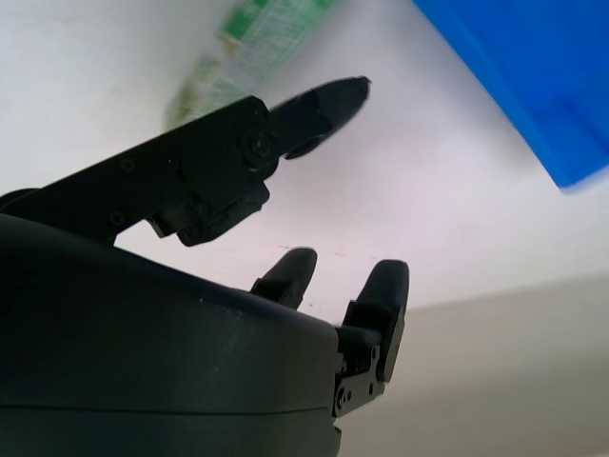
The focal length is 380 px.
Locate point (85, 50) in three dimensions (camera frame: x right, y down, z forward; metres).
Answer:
(-0.125, -0.098, 0.203)

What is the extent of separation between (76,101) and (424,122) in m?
0.244

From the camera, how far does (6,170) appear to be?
246mm

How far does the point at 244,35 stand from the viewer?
0.206 meters

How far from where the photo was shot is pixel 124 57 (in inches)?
8.31

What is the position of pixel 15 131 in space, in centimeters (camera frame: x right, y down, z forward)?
(-18.3, -6.0, 22.9)

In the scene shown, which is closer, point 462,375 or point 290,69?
point 290,69

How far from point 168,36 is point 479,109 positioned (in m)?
0.237

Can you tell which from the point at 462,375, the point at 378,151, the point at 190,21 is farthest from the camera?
the point at 462,375

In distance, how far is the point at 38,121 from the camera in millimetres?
227

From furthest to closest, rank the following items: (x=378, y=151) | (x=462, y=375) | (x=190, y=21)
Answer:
(x=462, y=375), (x=378, y=151), (x=190, y=21)

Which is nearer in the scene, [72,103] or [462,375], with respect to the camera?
[72,103]

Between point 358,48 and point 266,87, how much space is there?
63mm

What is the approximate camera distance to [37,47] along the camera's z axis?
19.7cm

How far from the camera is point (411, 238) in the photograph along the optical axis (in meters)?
0.434

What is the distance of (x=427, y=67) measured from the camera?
25.9 cm

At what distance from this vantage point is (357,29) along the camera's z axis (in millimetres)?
227

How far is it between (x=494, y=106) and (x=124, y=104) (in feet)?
0.909

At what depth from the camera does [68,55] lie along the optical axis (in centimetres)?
20.4

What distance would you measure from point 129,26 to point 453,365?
559 mm

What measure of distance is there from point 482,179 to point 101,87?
33.9cm

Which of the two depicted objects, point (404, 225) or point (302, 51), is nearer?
point (302, 51)

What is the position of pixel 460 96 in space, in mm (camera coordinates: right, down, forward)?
(114, -102, 287)
